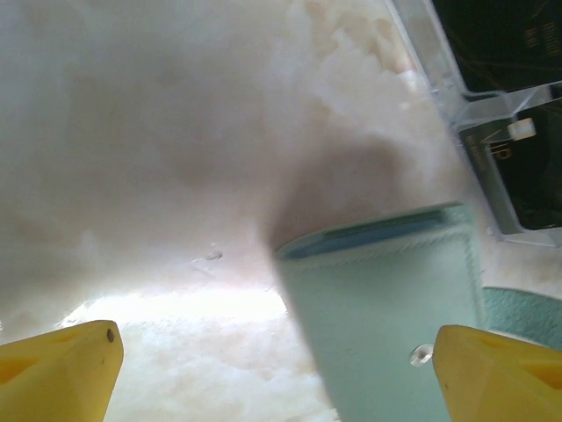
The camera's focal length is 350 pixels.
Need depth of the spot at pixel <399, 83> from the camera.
6.3 inches.
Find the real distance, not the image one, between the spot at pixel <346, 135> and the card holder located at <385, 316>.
3.0 inches.
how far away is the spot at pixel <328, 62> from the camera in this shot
5.5 inches.
